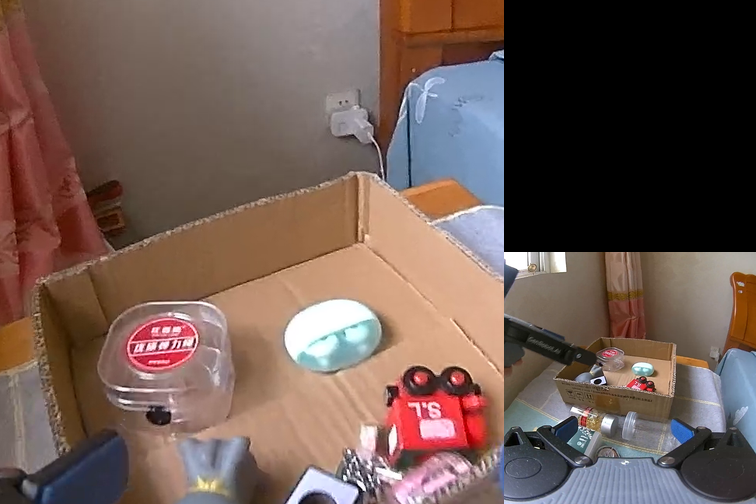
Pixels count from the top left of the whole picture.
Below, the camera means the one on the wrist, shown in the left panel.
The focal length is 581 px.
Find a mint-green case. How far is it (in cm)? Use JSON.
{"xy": [334, 345], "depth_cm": 34.3}
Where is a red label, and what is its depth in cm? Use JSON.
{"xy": [170, 365], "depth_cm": 30.6}
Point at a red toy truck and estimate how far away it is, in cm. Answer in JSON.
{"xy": [438, 419], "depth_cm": 28.4}
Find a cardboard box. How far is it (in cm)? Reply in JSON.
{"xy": [478, 275], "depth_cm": 32.9}
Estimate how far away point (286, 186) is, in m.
1.341
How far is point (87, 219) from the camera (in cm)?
91.8
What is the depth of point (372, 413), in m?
0.320
